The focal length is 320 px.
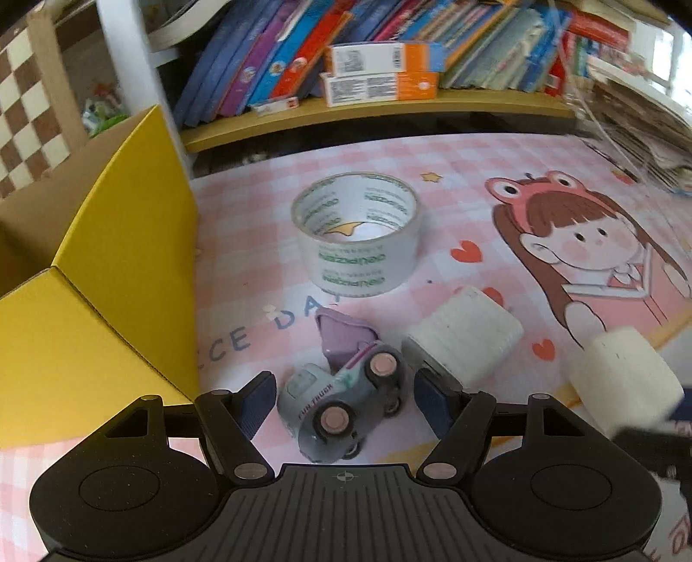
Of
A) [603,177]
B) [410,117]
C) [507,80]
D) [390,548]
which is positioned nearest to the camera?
[390,548]

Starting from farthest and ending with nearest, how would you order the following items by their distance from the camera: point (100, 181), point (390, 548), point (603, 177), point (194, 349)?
1. point (603, 177)
2. point (194, 349)
3. point (100, 181)
4. point (390, 548)

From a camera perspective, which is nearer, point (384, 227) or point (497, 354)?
point (497, 354)

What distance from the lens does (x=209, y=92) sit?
0.340 metres

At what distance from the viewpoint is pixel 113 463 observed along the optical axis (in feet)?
0.168

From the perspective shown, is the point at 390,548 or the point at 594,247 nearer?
the point at 390,548

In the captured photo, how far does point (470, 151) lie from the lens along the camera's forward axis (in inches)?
13.00

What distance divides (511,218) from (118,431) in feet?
0.961

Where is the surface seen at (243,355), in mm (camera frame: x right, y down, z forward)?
(-62, 34, 185)

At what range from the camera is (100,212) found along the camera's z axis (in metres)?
0.104

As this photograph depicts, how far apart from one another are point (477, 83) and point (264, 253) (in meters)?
0.428

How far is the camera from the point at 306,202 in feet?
0.708

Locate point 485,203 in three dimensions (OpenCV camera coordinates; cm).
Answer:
(12.4, -8.5, 26.2)

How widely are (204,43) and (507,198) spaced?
16.42 inches

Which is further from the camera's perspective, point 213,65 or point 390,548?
point 213,65

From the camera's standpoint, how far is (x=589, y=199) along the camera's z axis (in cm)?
26.5

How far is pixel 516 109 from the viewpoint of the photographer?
36.8 centimetres

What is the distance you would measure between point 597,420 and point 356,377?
0.117 m

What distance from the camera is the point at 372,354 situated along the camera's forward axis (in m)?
0.132

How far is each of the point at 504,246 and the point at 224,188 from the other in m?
0.282

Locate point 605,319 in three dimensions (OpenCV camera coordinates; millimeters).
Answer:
(182, 15, 173)

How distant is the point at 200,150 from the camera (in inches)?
13.57

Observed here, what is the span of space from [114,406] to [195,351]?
0.065 meters
